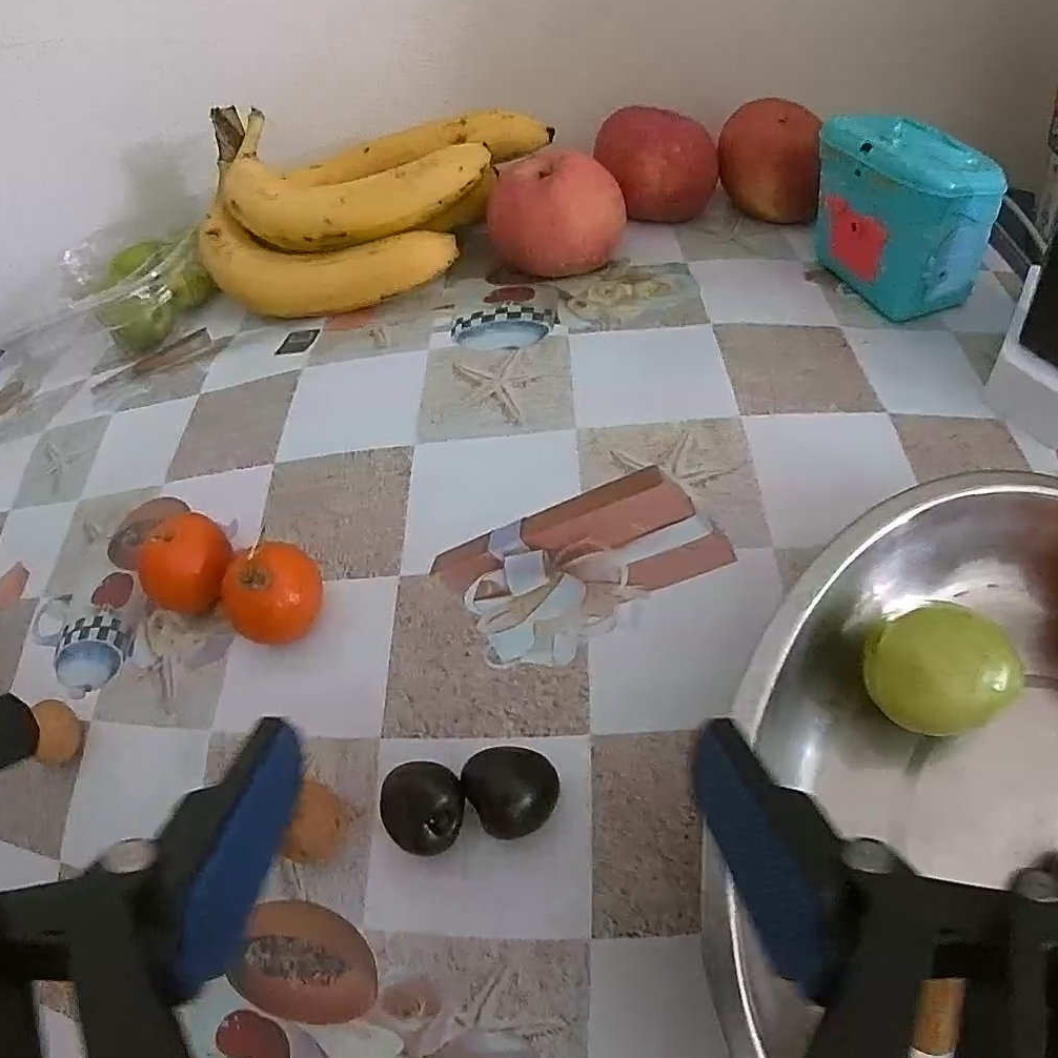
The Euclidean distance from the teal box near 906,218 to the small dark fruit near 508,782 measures 28.0 cm.
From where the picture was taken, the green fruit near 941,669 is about 14.2 cm away.
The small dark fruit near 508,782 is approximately 2.4 cm in width.
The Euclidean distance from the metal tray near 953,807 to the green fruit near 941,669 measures 4.9 cm.
